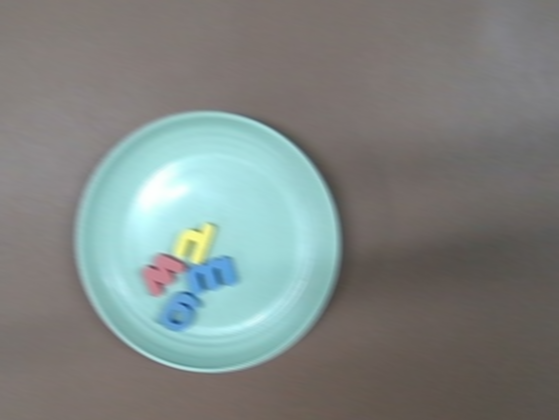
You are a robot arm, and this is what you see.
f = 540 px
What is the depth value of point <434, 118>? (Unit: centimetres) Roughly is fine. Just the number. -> 43
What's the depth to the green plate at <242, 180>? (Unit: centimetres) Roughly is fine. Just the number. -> 42
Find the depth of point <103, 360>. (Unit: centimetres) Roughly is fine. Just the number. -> 44
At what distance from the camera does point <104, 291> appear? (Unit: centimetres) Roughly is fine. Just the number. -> 41
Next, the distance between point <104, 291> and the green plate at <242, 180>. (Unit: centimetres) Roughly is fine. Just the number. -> 14
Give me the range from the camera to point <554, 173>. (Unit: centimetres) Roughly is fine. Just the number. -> 44
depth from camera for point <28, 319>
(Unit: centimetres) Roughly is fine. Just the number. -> 43
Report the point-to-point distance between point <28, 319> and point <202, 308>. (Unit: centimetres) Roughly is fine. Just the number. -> 15
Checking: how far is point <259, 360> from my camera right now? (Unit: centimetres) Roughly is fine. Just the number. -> 41
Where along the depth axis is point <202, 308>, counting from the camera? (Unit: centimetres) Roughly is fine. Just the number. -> 43
